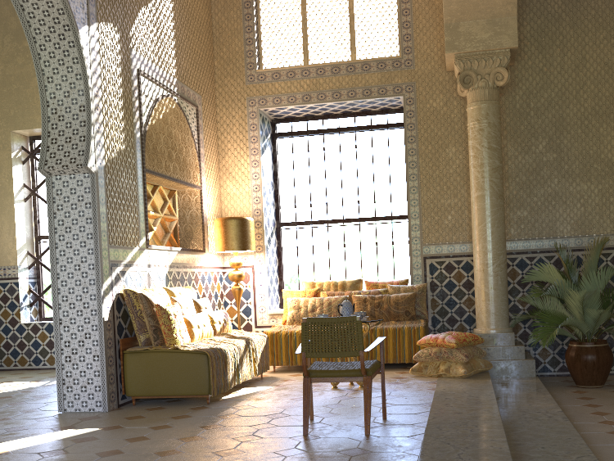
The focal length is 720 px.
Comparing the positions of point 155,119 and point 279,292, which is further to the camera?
point 279,292

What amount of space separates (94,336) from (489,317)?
21.6 ft

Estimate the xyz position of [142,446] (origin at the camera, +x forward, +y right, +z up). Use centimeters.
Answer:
(717, -165, -216)

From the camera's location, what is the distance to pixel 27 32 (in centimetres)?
952

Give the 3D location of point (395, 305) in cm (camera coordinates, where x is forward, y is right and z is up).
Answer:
(1282, 158, -133)

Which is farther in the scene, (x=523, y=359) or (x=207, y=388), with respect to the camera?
(x=523, y=359)

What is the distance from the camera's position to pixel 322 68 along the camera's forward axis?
14174 mm

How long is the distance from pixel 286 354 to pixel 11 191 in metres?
7.05

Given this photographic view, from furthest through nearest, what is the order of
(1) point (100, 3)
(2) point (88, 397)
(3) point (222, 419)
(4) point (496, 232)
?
(4) point (496, 232), (1) point (100, 3), (2) point (88, 397), (3) point (222, 419)

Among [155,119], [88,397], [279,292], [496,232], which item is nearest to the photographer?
[88,397]

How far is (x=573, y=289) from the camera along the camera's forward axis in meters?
11.7

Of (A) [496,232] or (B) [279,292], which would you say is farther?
(B) [279,292]

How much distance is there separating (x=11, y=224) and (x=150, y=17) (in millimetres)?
6086

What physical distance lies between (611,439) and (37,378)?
33.4ft

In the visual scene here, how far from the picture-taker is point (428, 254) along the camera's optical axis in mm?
13529

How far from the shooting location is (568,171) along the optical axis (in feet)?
42.9

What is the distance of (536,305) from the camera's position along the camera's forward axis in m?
11.9

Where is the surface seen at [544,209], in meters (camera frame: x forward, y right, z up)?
(13.13, 4.34, 0.39)

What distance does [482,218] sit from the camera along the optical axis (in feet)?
40.9

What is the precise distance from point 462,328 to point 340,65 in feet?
18.0

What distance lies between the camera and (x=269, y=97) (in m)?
14.4

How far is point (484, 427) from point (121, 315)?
17.2 ft

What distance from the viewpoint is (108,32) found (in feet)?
33.8
